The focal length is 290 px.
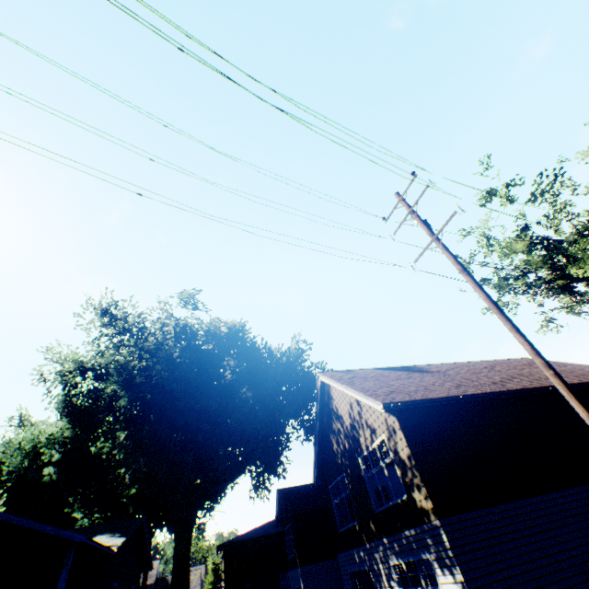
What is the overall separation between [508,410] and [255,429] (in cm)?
2802

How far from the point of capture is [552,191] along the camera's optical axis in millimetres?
20906

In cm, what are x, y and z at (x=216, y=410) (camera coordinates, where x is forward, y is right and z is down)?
(2955, -780, 1168)

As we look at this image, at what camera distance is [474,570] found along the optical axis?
7.90 meters

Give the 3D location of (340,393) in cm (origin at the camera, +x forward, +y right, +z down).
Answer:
(1518, 240, 510)

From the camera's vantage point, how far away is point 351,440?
1404cm

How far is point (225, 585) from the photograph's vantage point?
33.9m

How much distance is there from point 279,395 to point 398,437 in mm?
22958

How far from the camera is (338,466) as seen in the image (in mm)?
15484

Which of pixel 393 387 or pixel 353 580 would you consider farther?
pixel 353 580

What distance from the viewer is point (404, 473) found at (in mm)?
10094

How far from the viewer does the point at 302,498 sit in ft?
86.0

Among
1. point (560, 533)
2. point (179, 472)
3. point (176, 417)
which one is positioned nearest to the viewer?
point (560, 533)

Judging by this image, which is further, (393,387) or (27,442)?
(27,442)

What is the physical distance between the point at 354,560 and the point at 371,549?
2295mm

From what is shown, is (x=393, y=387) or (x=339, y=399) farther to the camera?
(x=339, y=399)

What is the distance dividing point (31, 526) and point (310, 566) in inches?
794

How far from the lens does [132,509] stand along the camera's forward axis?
81.4 ft

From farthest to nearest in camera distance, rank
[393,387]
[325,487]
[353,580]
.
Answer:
[325,487] → [353,580] → [393,387]

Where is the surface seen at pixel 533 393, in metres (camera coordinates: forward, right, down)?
(12.45, 10.09, 4.18)

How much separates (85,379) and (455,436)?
26.8 meters

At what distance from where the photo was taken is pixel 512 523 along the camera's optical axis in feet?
29.1

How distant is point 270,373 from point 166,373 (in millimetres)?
11039
